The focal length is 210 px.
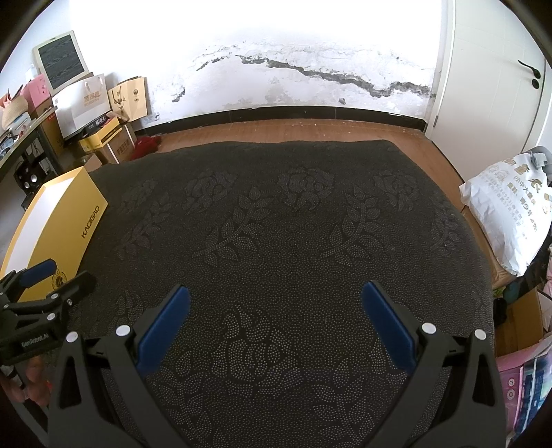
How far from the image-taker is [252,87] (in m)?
1.256

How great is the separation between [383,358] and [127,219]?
1.434 feet

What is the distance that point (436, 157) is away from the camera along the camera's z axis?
45.18 inches

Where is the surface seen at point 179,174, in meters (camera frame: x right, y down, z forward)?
(-0.193, -0.102, 0.376)

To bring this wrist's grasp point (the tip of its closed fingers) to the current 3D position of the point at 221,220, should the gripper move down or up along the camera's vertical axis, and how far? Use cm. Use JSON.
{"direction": "up", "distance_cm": 4.5}

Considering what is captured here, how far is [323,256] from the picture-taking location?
0.253 metres

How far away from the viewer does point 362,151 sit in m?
0.392

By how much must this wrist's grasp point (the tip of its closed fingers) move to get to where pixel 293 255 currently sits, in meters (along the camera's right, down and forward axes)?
(0.018, -0.001, 0.127)

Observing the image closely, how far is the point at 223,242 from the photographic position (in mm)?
274

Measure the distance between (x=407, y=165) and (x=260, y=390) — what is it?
45.0 centimetres

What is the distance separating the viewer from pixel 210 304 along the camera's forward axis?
221 millimetres

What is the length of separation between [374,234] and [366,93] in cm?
148.0

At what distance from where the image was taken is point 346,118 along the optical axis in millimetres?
1407

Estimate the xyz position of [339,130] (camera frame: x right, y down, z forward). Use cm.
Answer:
(43.4, -66.7, 132.4)

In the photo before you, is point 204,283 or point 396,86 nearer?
point 204,283

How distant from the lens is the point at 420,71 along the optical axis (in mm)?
981

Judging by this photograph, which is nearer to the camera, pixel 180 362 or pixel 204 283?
pixel 180 362

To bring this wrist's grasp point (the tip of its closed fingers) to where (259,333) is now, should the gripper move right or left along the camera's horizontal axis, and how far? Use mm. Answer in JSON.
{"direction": "left", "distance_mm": 20}

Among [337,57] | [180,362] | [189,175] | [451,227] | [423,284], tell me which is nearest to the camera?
[180,362]

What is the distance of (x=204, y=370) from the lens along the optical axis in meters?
0.174

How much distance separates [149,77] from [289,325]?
180.7 cm

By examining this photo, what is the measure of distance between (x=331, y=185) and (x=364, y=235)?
0.104m

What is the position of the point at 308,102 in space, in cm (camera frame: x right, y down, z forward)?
(22.5, -89.9, 134.6)

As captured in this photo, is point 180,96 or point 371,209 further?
point 180,96

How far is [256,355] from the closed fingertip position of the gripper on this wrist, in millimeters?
113

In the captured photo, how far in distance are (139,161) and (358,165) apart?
50.6 cm

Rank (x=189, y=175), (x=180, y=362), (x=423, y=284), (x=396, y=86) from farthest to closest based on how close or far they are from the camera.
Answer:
(x=396, y=86) → (x=189, y=175) → (x=423, y=284) → (x=180, y=362)
